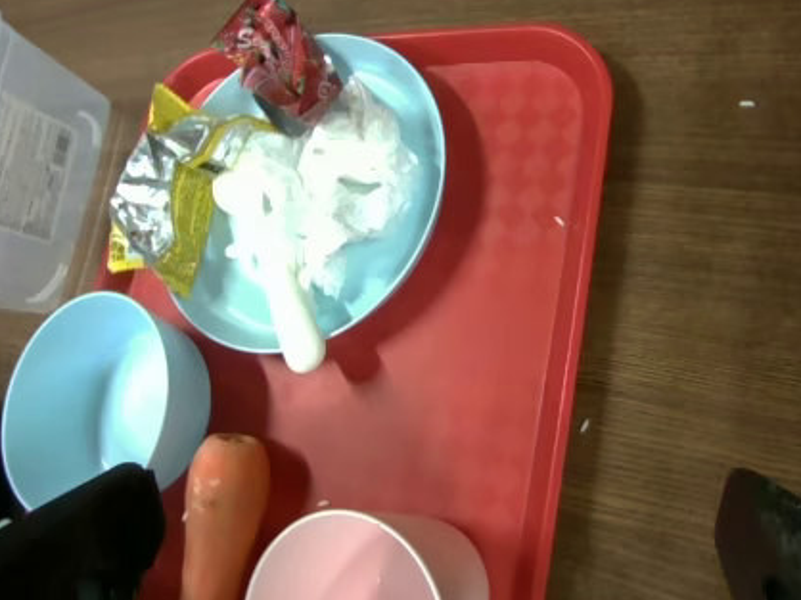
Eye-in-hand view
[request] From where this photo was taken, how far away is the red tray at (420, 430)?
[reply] 11.7 inches
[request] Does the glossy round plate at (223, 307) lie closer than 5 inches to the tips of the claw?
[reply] no
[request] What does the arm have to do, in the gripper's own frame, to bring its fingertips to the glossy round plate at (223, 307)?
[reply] 4.8 inches to the left / 3.8 inches down / 9.4 inches forward
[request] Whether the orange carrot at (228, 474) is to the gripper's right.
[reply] no
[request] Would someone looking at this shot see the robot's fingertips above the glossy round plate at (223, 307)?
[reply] no
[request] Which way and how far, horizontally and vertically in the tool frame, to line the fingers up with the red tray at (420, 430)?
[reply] 0.3 inches to the left / 4.8 inches down
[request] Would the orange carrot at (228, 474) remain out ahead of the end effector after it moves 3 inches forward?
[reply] yes
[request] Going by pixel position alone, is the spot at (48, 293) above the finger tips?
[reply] yes
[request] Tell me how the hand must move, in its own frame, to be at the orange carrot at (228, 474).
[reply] 3.8 inches to the left / 5.3 inches down / 5.9 inches forward
